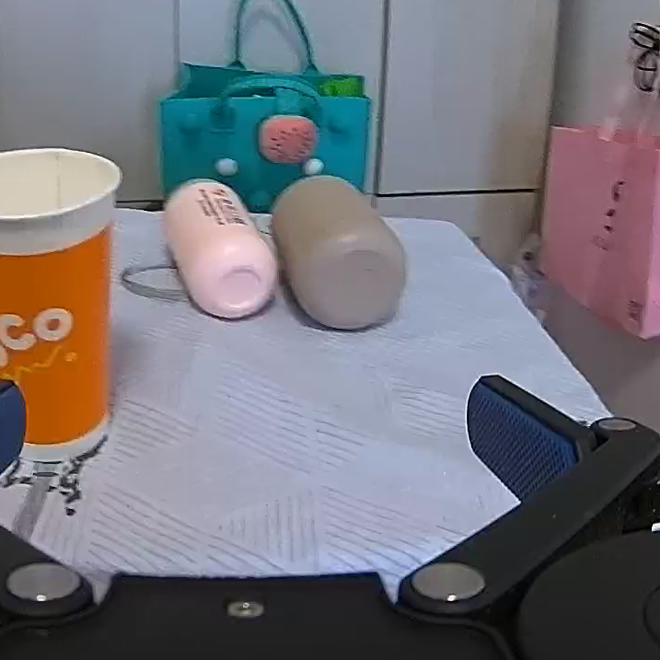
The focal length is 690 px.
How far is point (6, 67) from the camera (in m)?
1.046
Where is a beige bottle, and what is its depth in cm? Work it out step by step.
Location: (343, 262)
Endpoints: (284, 273), (392, 230)
Size in the image = sqrt((392 - 284)^2 + (273 - 230)^2) = 116 px
Real size ≈ 7.4 cm
Distance from the camera = focal length * real size / size in the image = 690 * 7.4 / 116 = 44.0 cm
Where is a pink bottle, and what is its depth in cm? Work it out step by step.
Location: (225, 262)
Endpoints: (177, 267), (258, 230)
Size in the image = sqrt((258 - 177)^2 + (267 - 230)^2) = 89 px
Real size ≈ 5.9 cm
Distance from the camera = focal length * real size / size in the image = 690 * 5.9 / 89 = 45.7 cm
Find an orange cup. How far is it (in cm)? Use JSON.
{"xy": [26, 217], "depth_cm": 25.1}
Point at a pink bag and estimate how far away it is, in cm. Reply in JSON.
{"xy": [614, 221], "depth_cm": 89.4}
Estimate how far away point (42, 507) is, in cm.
28.2
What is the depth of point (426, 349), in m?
0.420
